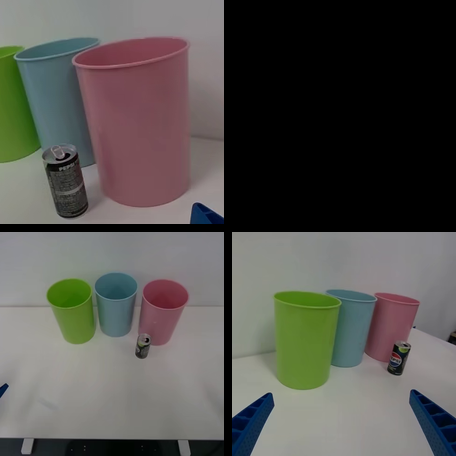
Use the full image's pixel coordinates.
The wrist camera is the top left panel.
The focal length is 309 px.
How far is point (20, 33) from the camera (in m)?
0.760
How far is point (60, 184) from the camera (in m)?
0.442
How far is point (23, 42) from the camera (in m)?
0.770
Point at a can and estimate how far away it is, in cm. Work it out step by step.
Pixel: (66, 181)
Edges: (57, 145), (75, 217)
Size in the image = √((75 - 57)² + (217 - 145)²) = 74 px
True size ≈ 11.3 cm
Distance = focal length · true size / size in the image = 309 · 11.3 / 74 = 47.2 cm
